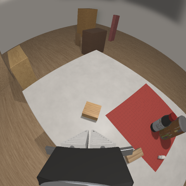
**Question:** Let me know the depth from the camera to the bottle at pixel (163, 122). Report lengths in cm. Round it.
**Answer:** 24

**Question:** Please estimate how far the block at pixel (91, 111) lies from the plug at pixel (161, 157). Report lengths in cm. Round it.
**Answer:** 34

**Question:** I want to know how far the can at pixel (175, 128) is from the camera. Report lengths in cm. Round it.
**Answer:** 22

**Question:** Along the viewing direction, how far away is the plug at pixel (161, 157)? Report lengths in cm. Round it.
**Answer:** 22

